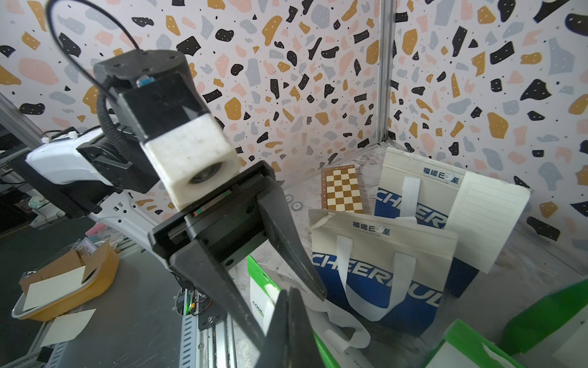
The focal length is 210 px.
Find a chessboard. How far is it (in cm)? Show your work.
Location: (340, 185)
Edges: (321, 193), (358, 188)
Size in pixels = √((358 − 321)² + (193 − 188)²) = 37 px
Real size ≈ 11.9 cm
Depth = focal length × real size / size in pixels = 210 × 11.9 / 37 = 67.5 cm
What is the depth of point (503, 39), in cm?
41.7
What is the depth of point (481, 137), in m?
0.525
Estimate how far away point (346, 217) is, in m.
0.309
